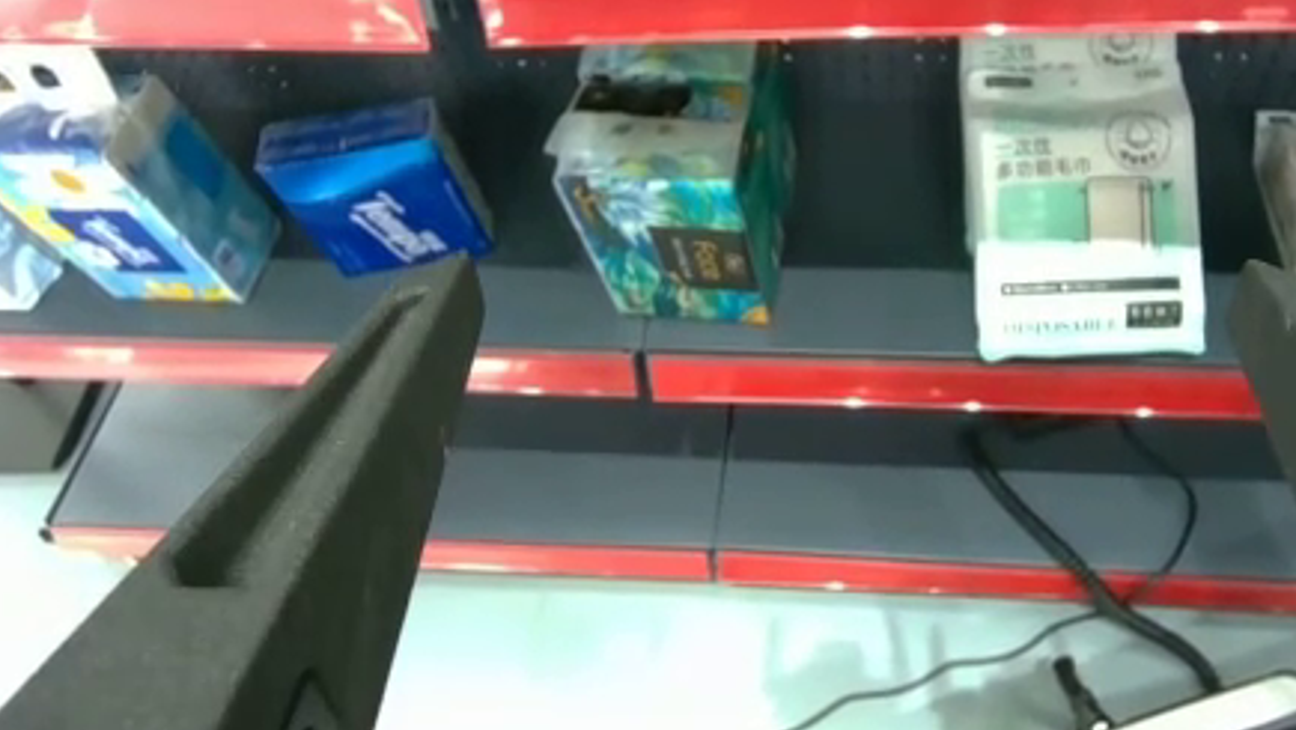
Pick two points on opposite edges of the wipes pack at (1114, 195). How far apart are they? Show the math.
Physical size ≈ 17.2 cm
Edges: (968, 200), (1194, 193)
Apparent size = sqrt((1194 - 968)^2 + (200 - 193)^2) = 226 px
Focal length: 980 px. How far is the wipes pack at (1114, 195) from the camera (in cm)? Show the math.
Depth = focal length * physical size / apparent size = 980 * 17.2 / 226 = 74.6 cm
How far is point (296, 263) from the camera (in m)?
0.859
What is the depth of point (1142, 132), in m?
0.765
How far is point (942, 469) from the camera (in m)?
1.098
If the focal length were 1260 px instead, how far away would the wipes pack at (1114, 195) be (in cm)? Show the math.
Depth = focal length * physical size / apparent size = 1260 * 17.2 / 226 = 95.9 cm
